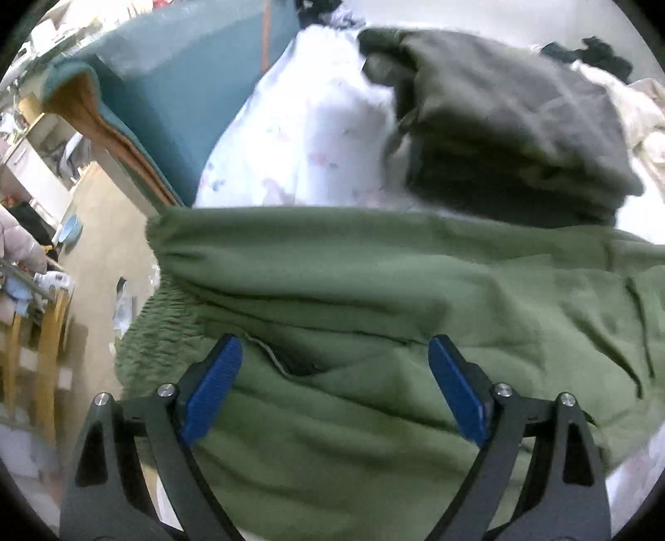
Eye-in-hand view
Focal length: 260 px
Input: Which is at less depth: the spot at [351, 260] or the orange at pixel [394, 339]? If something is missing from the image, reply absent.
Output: absent
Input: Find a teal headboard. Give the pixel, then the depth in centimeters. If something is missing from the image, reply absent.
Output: [179, 92], 15.1 centimetres
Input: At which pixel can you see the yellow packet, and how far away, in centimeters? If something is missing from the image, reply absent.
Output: absent
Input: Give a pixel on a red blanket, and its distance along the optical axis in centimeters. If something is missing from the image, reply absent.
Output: absent
